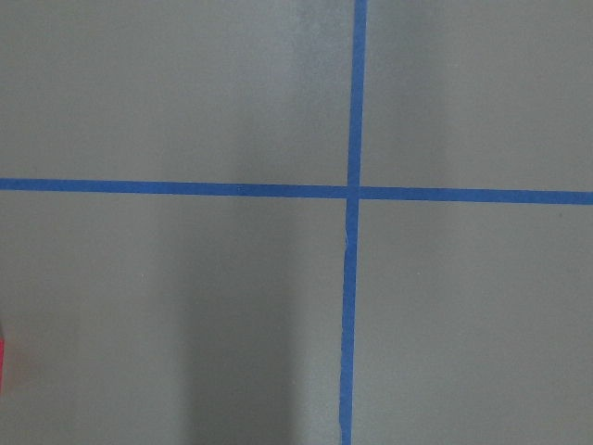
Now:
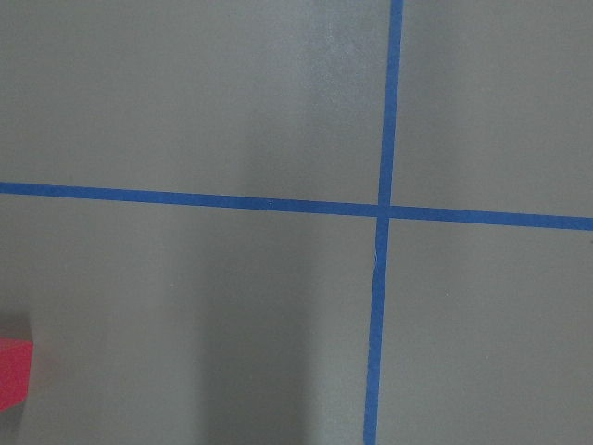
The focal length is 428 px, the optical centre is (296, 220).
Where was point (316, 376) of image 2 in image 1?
[290, 360]
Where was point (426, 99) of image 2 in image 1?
[393, 78]
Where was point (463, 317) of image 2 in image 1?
[435, 295]
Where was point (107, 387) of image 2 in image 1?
[81, 379]
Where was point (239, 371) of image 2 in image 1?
[213, 357]
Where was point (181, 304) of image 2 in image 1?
[152, 293]
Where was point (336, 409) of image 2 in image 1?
[312, 391]
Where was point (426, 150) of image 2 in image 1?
[394, 129]
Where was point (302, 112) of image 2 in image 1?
[269, 95]
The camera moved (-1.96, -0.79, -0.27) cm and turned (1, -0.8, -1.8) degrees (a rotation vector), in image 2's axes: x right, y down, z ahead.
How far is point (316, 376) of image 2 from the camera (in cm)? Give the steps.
Match in image 1: (290, 360)
Lens distortion: small
Without the rotation = (290, 360) rotated by (-1, 0.8, 1.8) degrees = (291, 368)
Shift in x = 291 − 316 = -25 px
Pixels from centre = 291 − 296 = -5 px
Depth = (focal length × move right − pixels from centre × move ahead) / shift = (428 × (-1.96) − (-5) × (-0.27)) / (-25) = (-838.88 − 1.35) / (-25) = -840.23 / (-25) = 33.6 cm
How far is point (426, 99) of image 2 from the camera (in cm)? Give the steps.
Match in image 1: (393, 78)
Lens distortion: small
Without the rotation = (393, 78) rotated by (-1, 0.8, 1.8) degrees = (403, 89)
Shift in x = 403 − 426 = -23 px
Pixels from centre = 403 − 296 = 107 px
Depth = (focal length × move right − pixels from centre × move ahead) / shift = (428 × (-1.96) − 107 × (-0.27)) / (-23) = (-838.88 − (-28.89)) / (-23) = -809.99 / (-23) = 35.2 cm
